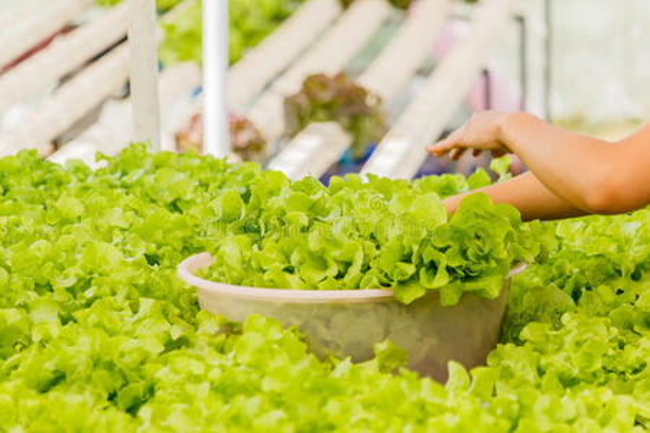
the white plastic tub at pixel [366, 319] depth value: 173 cm
